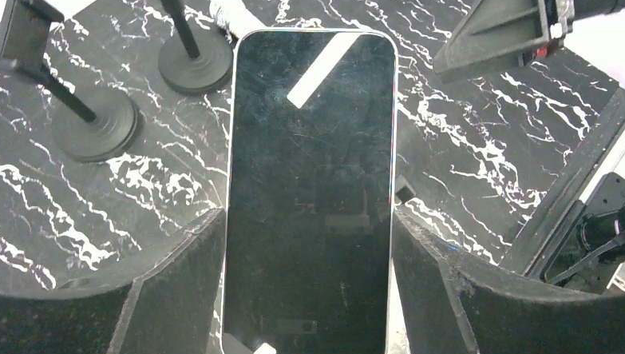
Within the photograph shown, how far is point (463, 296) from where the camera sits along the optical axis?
0.255ft

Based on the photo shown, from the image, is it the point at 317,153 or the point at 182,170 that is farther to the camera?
the point at 182,170

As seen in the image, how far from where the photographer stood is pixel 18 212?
435 millimetres

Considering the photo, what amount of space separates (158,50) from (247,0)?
0.533 ft

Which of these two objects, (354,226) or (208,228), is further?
(354,226)

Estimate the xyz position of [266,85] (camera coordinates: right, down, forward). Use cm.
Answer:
(-2.0, -3.9, 14.8)

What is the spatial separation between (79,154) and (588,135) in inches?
28.29

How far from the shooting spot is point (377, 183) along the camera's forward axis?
144 millimetres

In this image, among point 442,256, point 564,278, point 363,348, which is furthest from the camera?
point 564,278

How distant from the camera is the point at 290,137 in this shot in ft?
0.48

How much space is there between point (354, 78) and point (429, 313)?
0.09 m

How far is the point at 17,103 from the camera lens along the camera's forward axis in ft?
1.57

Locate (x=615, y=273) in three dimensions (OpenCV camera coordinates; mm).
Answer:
(396, 126, 446)

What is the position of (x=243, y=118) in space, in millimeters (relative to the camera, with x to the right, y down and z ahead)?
(-29, -25, 147)

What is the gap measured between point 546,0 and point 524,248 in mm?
318

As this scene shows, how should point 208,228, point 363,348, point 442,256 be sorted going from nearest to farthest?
1. point 442,256
2. point 208,228
3. point 363,348

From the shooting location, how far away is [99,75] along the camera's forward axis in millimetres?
500

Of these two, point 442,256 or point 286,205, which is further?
point 286,205

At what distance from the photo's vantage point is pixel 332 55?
0.481 ft

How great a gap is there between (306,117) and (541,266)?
44.8 cm

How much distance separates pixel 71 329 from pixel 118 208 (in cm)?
44.3

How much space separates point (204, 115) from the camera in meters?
0.49

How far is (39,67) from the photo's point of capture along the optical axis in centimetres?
31.0
